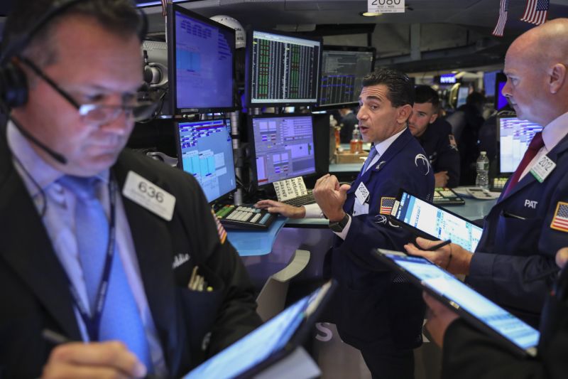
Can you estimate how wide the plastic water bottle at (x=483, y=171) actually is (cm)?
5.6 cm

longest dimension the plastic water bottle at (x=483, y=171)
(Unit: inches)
7.1 in

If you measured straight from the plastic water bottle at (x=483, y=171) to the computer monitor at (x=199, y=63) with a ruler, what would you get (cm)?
167.9 cm

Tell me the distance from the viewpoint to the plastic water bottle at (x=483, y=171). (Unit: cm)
303.9 cm

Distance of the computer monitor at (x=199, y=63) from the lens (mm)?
1945 mm

